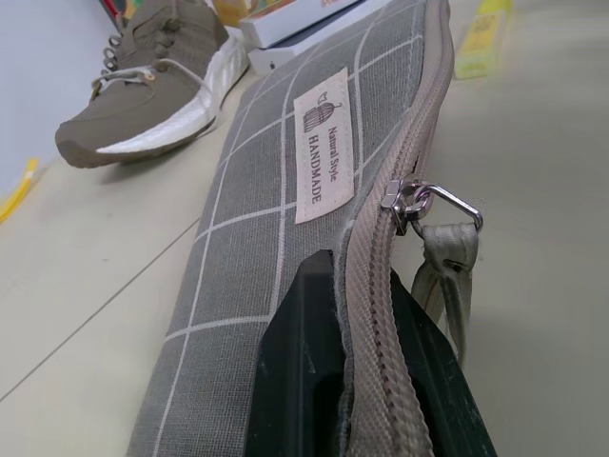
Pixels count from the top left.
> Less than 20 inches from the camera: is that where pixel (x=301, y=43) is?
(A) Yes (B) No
(A) Yes
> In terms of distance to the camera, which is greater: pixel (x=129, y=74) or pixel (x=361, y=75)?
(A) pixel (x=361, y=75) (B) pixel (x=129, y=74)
(B) pixel (x=129, y=74)
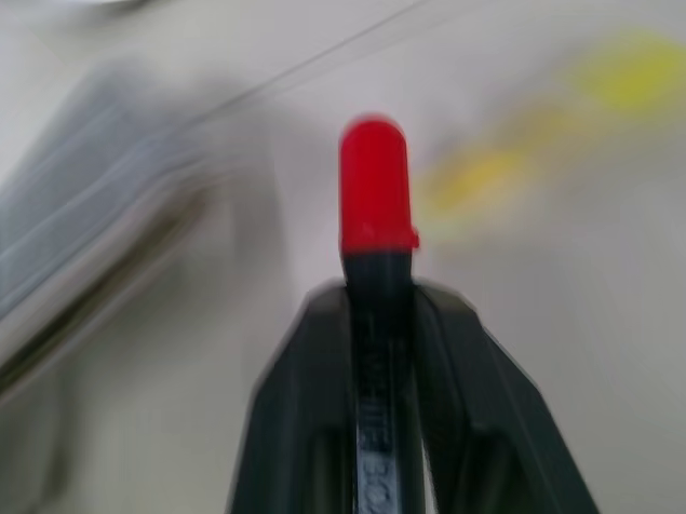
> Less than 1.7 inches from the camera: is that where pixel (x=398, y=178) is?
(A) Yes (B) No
(B) No
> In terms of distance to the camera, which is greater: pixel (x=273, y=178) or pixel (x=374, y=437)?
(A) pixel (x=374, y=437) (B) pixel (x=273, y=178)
(B) pixel (x=273, y=178)
